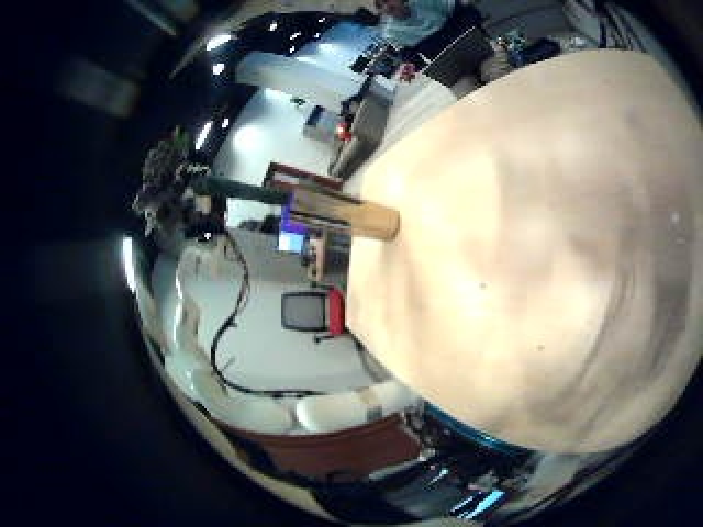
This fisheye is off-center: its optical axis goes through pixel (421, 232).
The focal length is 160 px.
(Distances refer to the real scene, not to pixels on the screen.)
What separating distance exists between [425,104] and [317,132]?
8.847 feet

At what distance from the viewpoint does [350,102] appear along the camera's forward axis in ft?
7.461

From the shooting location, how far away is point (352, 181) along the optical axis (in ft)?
10.643

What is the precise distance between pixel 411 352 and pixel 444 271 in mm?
219

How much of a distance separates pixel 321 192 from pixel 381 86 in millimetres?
3521

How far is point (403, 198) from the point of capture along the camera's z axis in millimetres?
476

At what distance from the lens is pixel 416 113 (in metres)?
1.967

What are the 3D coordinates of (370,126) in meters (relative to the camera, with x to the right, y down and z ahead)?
(-0.865, -1.757, 2.375)

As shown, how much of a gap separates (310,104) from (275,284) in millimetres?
4113

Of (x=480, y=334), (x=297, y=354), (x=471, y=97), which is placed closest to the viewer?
(x=480, y=334)

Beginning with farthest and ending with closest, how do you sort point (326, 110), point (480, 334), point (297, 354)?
1. point (326, 110)
2. point (297, 354)
3. point (480, 334)

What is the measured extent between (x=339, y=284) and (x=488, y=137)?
276.1 centimetres

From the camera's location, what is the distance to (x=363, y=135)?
2310 mm

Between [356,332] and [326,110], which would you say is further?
[326,110]

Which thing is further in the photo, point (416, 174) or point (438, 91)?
point (438, 91)

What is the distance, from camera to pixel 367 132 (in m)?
2.347

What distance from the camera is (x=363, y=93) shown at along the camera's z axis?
229.5 centimetres

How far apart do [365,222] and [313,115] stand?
4130mm

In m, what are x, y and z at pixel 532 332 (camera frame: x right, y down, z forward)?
(0.153, 0.140, 0.178)

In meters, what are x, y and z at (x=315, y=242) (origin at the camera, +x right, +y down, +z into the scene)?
(-1.085, 0.108, 1.489)

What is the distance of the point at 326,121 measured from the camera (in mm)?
2905

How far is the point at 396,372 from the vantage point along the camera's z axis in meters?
0.357

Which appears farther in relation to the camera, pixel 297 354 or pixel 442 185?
pixel 297 354
